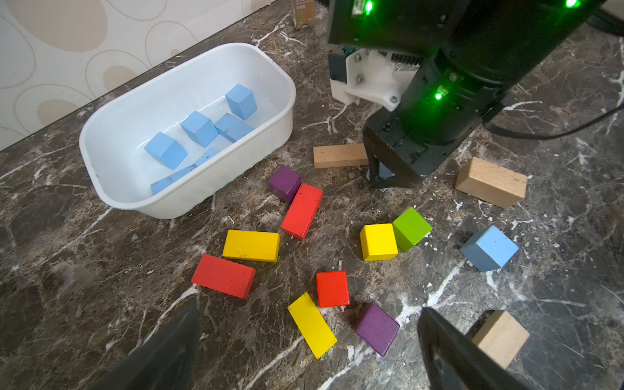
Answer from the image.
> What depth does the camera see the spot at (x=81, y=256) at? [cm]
26.2 centimeters
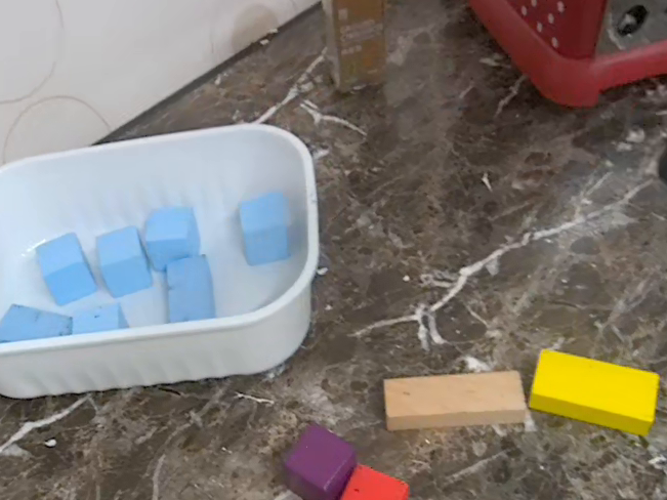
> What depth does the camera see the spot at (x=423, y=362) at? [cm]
42.0 centimeters
